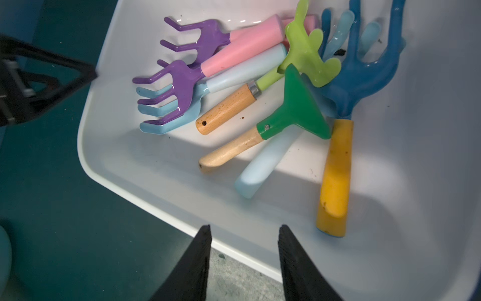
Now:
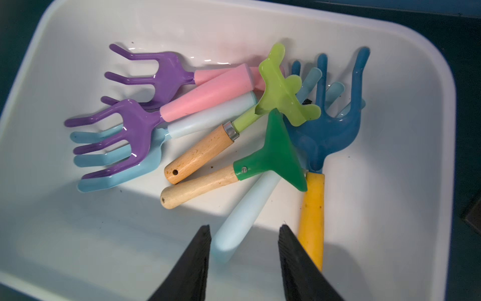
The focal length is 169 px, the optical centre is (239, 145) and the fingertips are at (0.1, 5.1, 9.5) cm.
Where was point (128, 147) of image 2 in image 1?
[175, 102]
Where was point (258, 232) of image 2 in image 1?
[280, 176]
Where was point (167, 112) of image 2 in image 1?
[206, 67]
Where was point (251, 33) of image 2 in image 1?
out of view
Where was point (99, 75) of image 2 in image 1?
[156, 43]
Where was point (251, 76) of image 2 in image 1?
[281, 28]
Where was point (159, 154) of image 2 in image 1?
[199, 107]
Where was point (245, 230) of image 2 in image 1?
[267, 172]
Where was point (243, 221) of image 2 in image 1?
[265, 162]
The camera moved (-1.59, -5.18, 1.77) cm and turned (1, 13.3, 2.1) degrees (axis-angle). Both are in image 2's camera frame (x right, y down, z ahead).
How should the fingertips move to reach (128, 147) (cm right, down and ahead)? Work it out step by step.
Same point in image 1: (175, 102)
Lens distortion: small, but non-square pixels can throw off triangulation
Depth by eye ≈ 19.6 cm
Right of the camera = (x - centre x) * depth / focal length = (128 - 239) * 19.6 / 169 = -12.9 cm
Down from the camera = (y - centre y) * depth / focal length = (147 - 145) * 19.6 / 169 = 0.2 cm
Offset = (right, down, depth) - fingertips = (-12.9, 0.2, 19.6) - (0.1, 5.1, 9.5) = (-13.0, -4.9, 10.1) cm
Would closing now pinch that exact spot? no
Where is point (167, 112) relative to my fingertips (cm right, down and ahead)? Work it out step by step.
Same point in image 1: (206, 67)
Lens distortion: small, but non-square pixels can throw off triangulation
Depth by eye ≈ 17.9 cm
Right of the camera ≈ -7.6 cm
Down from the camera ≈ -3.3 cm
Offset = (right, down, depth) - fingertips = (-7.6, -3.3, 17.9) - (0.1, 5.1, 9.5) = (-7.7, -8.4, 8.4) cm
Would closing now pinch that exact spot? no
